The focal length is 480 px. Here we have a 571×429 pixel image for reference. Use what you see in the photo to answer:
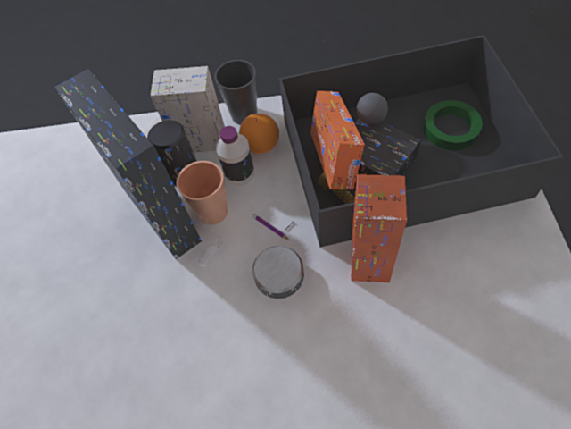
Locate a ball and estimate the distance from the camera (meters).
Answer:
(372,108), 0.854 meters

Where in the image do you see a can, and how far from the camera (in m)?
(171,147), 0.829 m

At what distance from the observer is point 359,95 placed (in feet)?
3.170

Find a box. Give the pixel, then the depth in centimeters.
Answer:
(377, 226), 63.5 centimeters

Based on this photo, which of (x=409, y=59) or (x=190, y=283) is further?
(x=409, y=59)

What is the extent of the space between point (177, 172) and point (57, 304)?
0.306 meters

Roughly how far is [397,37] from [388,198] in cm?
174.2

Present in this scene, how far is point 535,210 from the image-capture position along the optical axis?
2.760 ft

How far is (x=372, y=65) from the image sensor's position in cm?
90.6

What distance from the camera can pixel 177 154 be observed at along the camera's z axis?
84.9 centimetres

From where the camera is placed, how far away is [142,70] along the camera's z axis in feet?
7.140

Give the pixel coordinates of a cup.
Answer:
[202, 186]

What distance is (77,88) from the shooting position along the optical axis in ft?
2.278

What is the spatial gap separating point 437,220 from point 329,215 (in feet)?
0.731

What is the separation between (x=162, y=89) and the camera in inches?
32.94

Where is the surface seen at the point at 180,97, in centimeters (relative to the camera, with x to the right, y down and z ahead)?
(-18.3, -20.4, 83.8)

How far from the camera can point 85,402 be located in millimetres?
739

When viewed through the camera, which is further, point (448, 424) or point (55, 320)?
point (55, 320)

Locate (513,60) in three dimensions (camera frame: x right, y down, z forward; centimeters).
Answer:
(97.1, -65.6, 202.4)

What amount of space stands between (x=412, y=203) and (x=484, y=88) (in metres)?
0.338

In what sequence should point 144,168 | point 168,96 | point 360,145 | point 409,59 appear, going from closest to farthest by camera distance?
point 144,168
point 360,145
point 168,96
point 409,59
